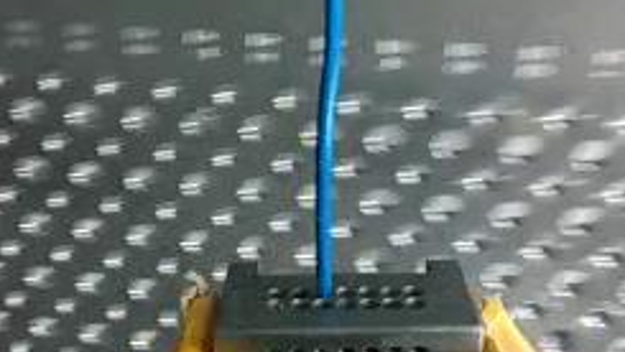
### For the perforated table at pixel (21, 207) and pixel (542, 228), which is farther from the camera?
The perforated table at pixel (21, 207)

### For pixel (605, 26) and pixel (238, 144), which is farther from the camera?
Pixel (238, 144)

### For pixel (605, 317) and pixel (70, 228), which is farther from the camera?
Pixel (70, 228)

